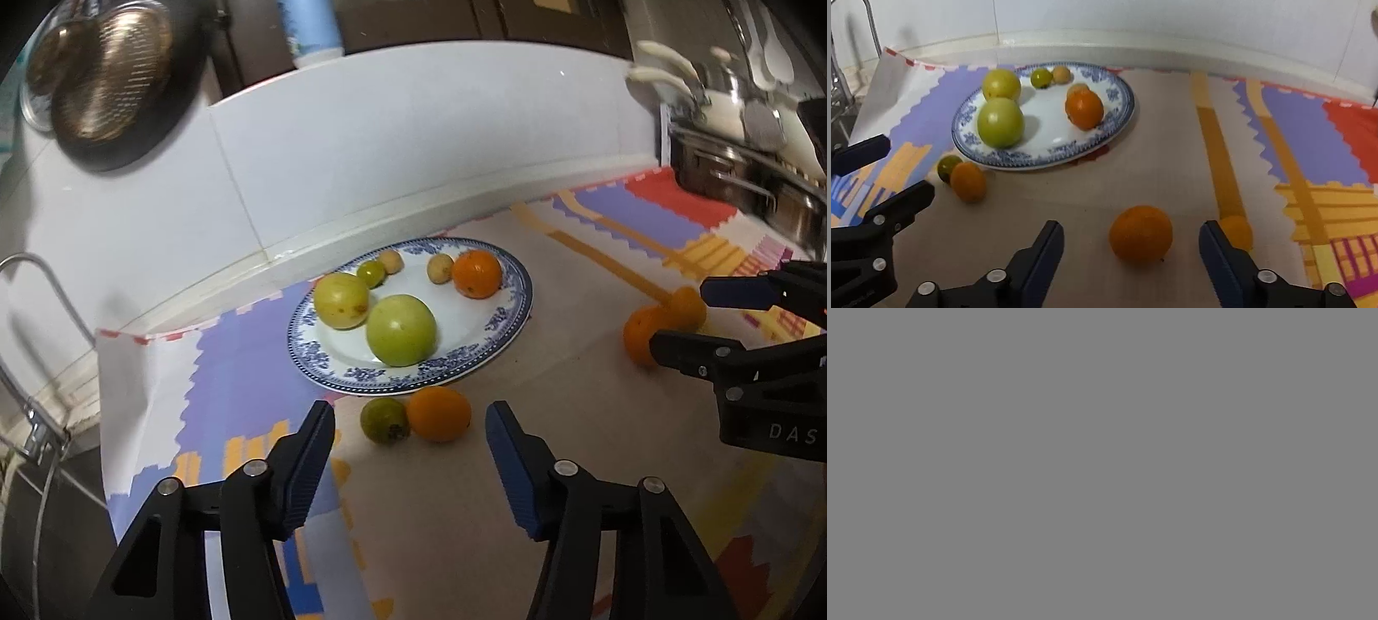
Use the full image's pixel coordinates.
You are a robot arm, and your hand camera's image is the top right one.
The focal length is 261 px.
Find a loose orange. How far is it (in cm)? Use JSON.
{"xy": [1140, 234], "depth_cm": 14.8}
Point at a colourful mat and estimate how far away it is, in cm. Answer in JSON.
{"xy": [1318, 159], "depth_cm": 25.8}
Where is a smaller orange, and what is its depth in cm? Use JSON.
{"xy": [968, 182], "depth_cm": 17.9}
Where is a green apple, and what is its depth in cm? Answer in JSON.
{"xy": [1001, 122], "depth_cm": 21.8}
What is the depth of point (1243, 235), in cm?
15.5
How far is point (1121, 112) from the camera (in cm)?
27.6
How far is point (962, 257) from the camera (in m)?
0.153
